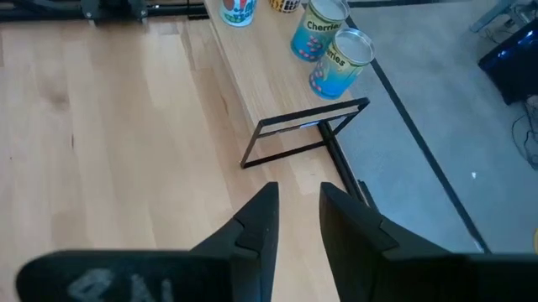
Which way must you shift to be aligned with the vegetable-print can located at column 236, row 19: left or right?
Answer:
left
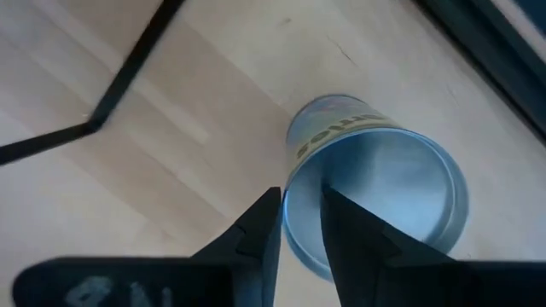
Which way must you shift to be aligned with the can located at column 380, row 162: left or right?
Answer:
right
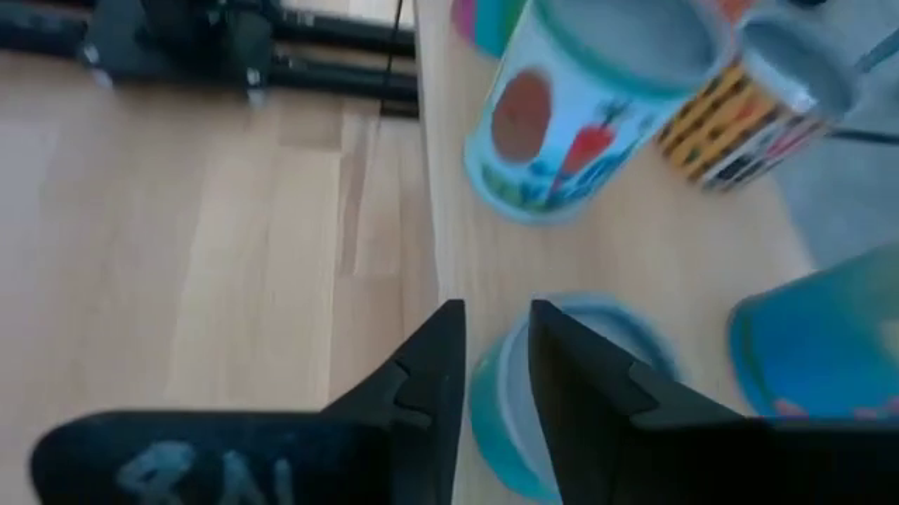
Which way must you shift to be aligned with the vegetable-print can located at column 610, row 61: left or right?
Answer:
right
